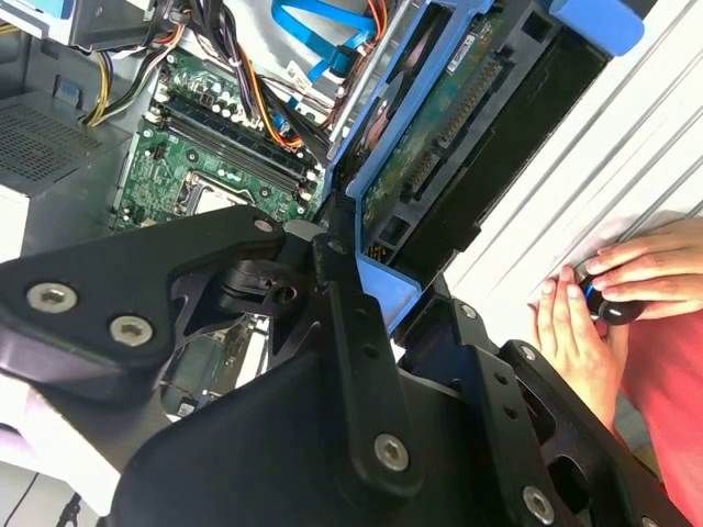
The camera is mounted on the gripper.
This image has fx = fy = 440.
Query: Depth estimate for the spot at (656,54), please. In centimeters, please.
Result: 36.9cm
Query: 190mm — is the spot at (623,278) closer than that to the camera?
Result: no
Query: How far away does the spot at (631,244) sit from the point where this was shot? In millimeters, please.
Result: 431mm
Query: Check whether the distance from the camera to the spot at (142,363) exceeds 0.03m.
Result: yes
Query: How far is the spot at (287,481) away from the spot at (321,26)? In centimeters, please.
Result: 37.8cm
